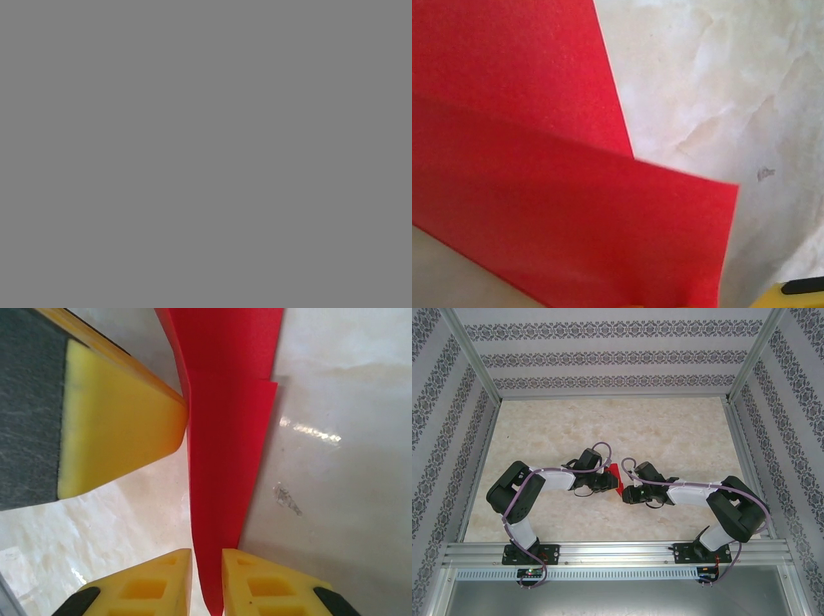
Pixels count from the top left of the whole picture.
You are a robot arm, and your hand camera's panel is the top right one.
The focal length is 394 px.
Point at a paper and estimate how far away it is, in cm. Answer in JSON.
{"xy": [546, 189], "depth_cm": 7.1}
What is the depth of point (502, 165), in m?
0.067
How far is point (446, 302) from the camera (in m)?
0.076
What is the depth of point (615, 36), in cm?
9.2
